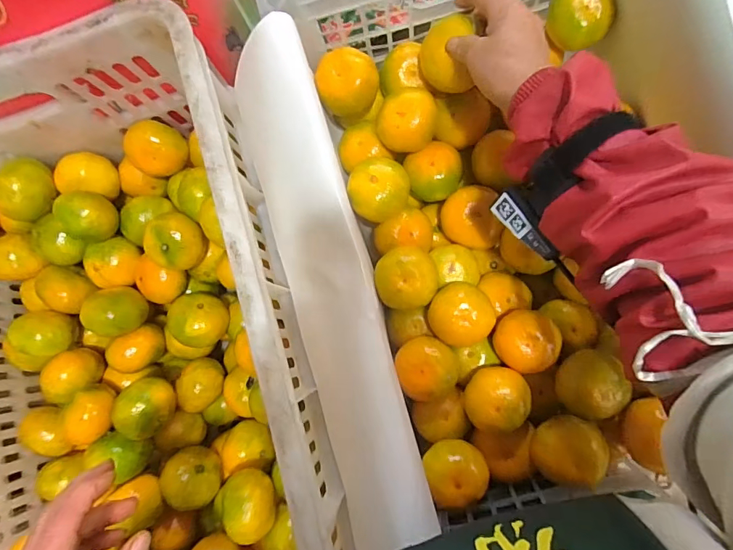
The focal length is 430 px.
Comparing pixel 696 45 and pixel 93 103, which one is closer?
pixel 696 45

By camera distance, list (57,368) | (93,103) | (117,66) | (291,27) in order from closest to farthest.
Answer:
1. (291,27)
2. (117,66)
3. (93,103)
4. (57,368)

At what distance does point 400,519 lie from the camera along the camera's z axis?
12.76 inches

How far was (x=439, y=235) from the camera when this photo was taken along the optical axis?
49.3 cm

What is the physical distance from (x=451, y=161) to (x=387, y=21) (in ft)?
0.496

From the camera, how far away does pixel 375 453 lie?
33.4 centimetres

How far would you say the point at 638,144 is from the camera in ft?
0.879

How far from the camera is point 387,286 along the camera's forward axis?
1.395 feet

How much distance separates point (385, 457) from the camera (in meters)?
0.329

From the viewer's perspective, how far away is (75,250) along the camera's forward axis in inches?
20.09

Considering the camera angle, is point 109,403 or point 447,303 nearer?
point 447,303

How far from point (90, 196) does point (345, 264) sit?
31.2 centimetres

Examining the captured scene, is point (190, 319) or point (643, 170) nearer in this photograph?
point (643, 170)

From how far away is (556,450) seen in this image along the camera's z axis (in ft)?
1.281

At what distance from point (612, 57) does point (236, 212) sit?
1.346ft

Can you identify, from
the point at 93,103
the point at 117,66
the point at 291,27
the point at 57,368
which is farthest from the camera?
the point at 57,368

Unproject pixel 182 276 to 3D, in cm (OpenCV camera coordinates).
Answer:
(-21.4, 0.2, 50.6)

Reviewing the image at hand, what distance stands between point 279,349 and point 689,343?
0.827 feet

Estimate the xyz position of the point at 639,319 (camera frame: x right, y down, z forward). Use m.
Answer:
(0.157, 0.026, 0.251)

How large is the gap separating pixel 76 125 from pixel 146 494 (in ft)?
1.347

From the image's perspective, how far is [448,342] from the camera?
16.76 inches

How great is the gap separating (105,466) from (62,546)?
60mm

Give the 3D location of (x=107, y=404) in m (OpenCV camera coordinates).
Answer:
(-0.283, 0.142, 0.476)
